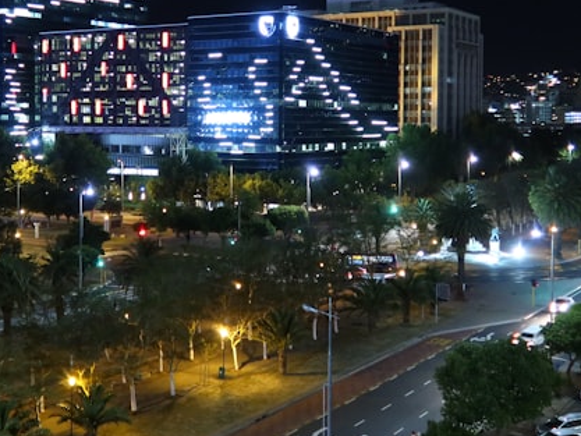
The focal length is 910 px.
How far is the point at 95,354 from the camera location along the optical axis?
3873 centimetres

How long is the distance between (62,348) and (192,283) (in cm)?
953

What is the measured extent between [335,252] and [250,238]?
731 centimetres

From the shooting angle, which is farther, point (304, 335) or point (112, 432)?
point (304, 335)

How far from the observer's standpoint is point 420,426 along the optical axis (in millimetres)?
40690

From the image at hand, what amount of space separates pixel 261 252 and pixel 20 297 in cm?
1363

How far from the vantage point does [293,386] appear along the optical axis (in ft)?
154

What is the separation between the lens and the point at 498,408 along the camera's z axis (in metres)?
33.5

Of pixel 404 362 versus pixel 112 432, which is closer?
pixel 112 432

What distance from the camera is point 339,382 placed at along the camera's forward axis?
48.0m

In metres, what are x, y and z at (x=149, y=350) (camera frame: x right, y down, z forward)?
(-7.41, 6.90, 47.69)

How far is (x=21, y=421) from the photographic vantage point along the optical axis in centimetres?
3311

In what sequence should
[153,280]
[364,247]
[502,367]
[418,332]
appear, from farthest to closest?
[364,247], [418,332], [153,280], [502,367]

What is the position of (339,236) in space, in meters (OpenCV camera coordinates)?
(3.98, 1.43, 75.44)

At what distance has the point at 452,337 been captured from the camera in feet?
190

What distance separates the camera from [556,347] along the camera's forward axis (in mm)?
45417

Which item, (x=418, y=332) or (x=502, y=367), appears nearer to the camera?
(x=502, y=367)

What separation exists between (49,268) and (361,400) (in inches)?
857

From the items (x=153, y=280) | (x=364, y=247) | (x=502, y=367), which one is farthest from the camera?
(x=364, y=247)

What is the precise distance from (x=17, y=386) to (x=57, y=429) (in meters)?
4.66

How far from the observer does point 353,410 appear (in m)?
43.3

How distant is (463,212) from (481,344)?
39.0 meters

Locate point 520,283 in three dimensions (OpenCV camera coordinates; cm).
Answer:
(1908, 536, 7703)
